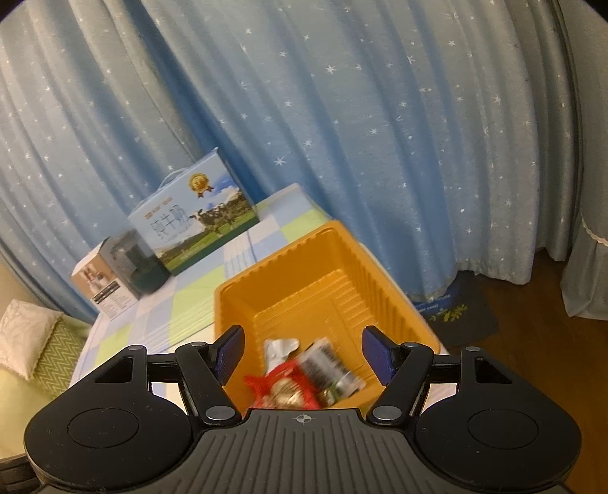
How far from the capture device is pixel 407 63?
637 mm

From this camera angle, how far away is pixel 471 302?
3.546 feet

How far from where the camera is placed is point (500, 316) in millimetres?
962

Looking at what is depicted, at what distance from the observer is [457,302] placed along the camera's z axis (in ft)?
3.65

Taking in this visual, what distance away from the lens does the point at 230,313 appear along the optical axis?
400 millimetres

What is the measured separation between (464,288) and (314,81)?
1041 mm

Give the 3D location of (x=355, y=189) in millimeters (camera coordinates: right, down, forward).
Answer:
(165, -235, 874)

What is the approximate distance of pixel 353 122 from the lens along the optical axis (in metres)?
0.73

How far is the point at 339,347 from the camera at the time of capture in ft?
1.09

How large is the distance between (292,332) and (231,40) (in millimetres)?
747

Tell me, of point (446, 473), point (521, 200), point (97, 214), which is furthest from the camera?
point (97, 214)

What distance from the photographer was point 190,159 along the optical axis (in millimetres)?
734

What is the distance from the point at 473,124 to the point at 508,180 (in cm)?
22.5

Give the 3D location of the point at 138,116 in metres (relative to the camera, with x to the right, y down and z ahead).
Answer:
(-0.466, -0.416, 0.631)

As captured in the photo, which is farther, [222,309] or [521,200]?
[521,200]

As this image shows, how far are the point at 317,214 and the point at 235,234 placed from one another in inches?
8.84

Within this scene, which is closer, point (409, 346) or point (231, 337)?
point (409, 346)

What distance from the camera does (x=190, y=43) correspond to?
55.5cm

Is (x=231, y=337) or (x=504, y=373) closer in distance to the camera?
(x=504, y=373)

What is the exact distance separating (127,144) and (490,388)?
1.07 meters

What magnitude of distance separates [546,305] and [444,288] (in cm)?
49.9

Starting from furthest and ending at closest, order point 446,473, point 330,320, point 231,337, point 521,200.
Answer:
point 521,200 → point 330,320 → point 231,337 → point 446,473

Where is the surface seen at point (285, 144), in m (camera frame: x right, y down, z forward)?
(-0.051, -0.345, 0.784)
